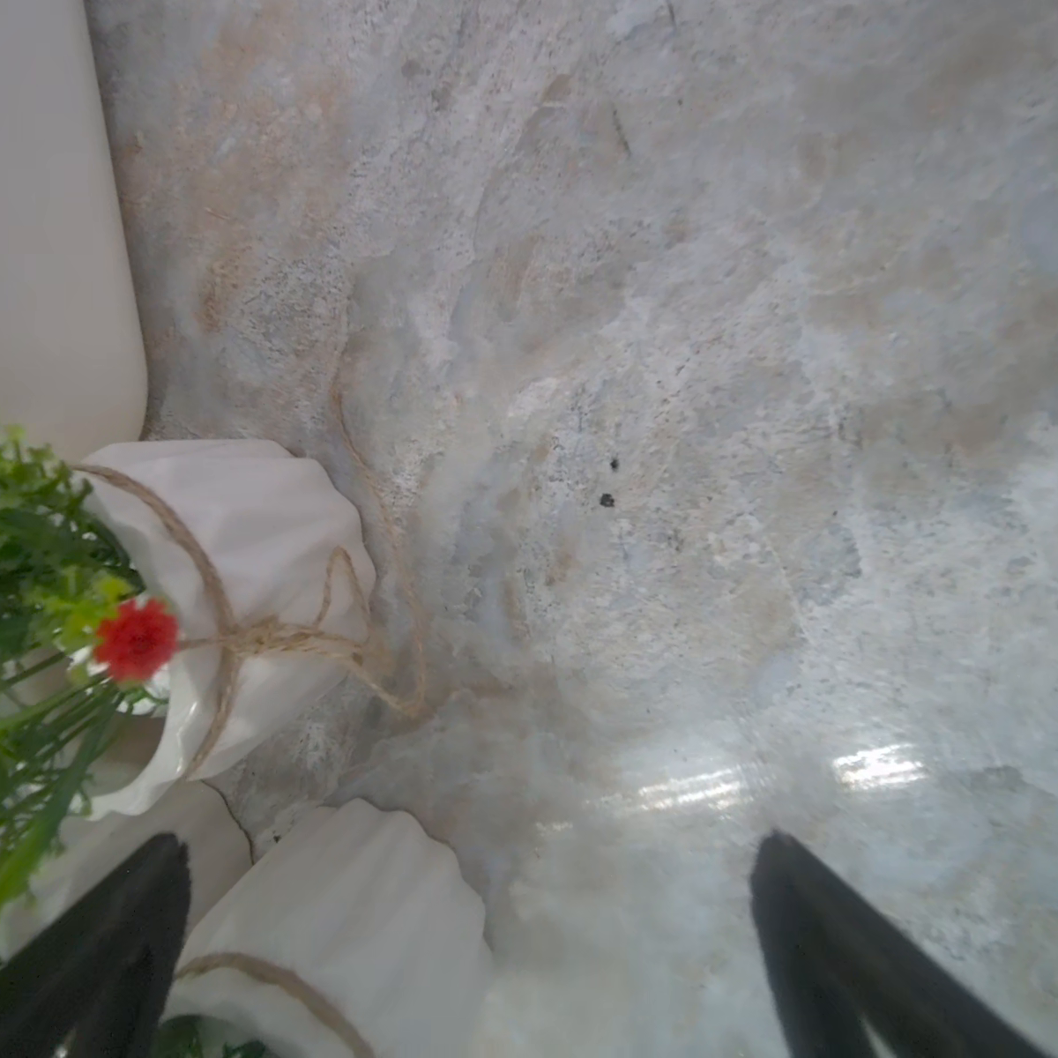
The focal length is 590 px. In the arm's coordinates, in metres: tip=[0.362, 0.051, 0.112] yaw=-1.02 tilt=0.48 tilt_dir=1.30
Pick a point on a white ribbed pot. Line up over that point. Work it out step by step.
White ribbed pot: at (346, 906)
Where the gripper would land: (594, 654)
Gap right in the image: about -0.067 m
Gap up in the image: about -0.071 m
Image right, in the arm's axes = (cos(yaw), sin(yaw)) = (cos(-1.02), sin(-1.02)) = (0.523, -0.852)
Image up, in the arm's axes = (-sin(yaw), cos(yaw)) = (0.852, 0.523)
Move = gap right * image right + gap up * image up = -0.067 * (0.523, -0.852) + (-0.071) * (0.852, 0.523) = (-0.096, 0.020) m
Target = tip + move = (0.362, 0.051) + (-0.096, 0.020) = (0.266, 0.071) m
Distance to move = sqrt((-0.096)^2 + 0.020^2) = 0.098 m
Lined up to begin with (within 0.02 m)? 0.098 >= 0.02, so no
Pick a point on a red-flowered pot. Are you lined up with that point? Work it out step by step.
Red-flowered pot: at (257, 567)
Where the gripper would land: (594, 654)
Gap right in the image: about -0.080 m
Gap up in the image: about 0.032 m
Image right, in the arm's axes = (cos(yaw), sin(yaw)) = (cos(-1.02), sin(-1.02)) = (0.523, -0.852)
Image up, in the arm's axes = (-sin(yaw), cos(yaw)) = (0.852, 0.523)
Move = gap right * image right + gap up * image up = -0.080 * (0.523, -0.852) + 0.032 * (0.852, 0.523) = (-0.015, 0.085) m
Target = tip + move = (0.362, 0.051) + (-0.015, 0.085) = (0.347, 0.136) m
Distance to move = sqrt((-0.015)^2 + 0.085^2) = 0.086 m
Lined up (within 0.02 m)? 0.086 >= 0.02, so no
